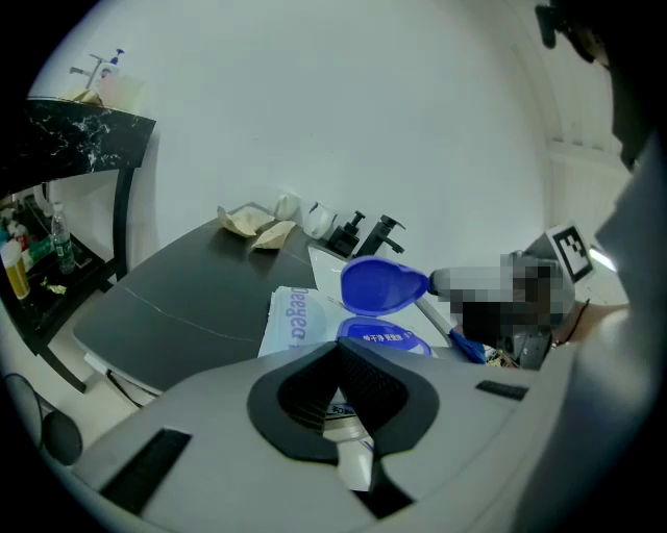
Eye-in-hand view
<question>Is the camera closer to the pack at (296, 319) than to point (451, 243)? True or false?</question>
<answer>True.</answer>
<question>Need the farther of point (196, 249) and point (298, 173) from the camera.</question>
<answer>Point (298, 173).</answer>
<question>How far does point (294, 276) lie from the point of view of this shot?</question>
<answer>About 213 millimetres.</answer>
<question>Please tell me whether point (222, 225) or point (383, 245) is farther from the camera.</question>
<answer>Point (383, 245).</answer>
<question>What distance separates point (375, 246) from the camera?</question>
<answer>About 512 millimetres.</answer>
